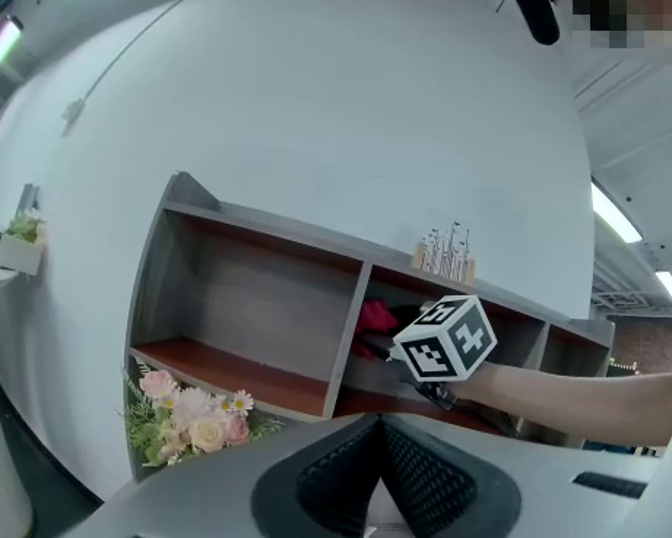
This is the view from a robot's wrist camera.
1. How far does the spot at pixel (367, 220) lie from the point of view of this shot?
approx. 42.3 centimetres
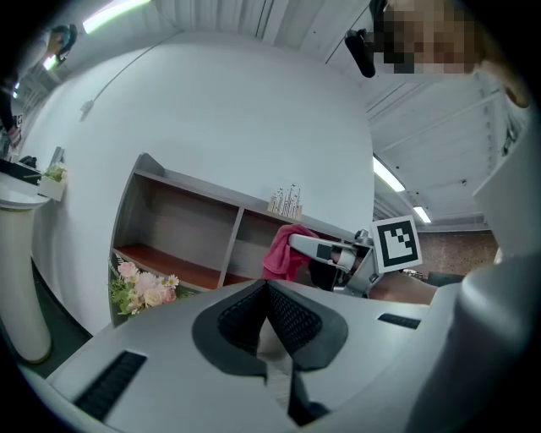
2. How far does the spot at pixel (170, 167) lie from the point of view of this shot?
approx. 37.1 centimetres
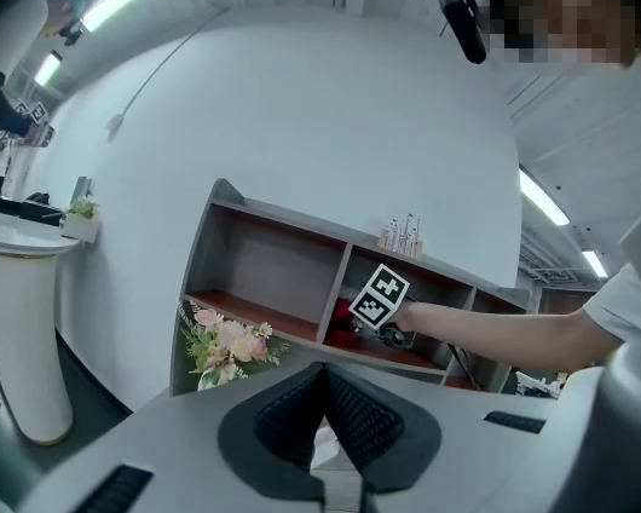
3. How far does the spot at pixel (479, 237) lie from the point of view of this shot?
approx. 48.5 centimetres
